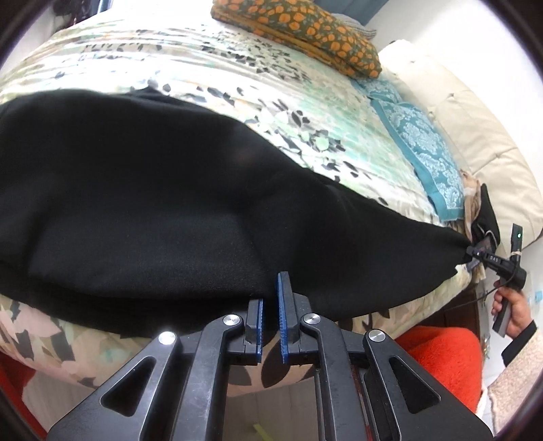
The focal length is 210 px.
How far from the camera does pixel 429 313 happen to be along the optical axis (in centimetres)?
31.1

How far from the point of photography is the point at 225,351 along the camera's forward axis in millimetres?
61

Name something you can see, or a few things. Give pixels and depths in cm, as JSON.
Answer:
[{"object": "floral bedspread", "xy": [265, 101], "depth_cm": 33.8}, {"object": "black pants", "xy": [143, 210], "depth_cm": 12.8}]

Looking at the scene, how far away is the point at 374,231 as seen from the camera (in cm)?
23.2

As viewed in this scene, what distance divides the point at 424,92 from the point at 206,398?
145.0 centimetres

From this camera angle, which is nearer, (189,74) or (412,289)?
(412,289)

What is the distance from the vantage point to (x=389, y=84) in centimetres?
90.8

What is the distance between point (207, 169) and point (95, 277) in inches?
4.65

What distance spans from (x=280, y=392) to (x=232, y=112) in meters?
0.744

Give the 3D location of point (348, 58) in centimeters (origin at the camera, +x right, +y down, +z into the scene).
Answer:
(41.5, -85.8, 76.8)

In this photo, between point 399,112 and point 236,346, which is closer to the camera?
point 236,346

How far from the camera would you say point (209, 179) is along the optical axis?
162 mm

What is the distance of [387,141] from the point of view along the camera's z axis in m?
0.600

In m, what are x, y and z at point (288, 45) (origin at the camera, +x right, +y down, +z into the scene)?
(0.099, -0.877, 0.744)

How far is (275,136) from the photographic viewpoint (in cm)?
29.1

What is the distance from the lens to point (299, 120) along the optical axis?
14.16 inches

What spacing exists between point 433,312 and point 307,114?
0.517 m

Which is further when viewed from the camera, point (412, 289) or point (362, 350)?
point (412, 289)
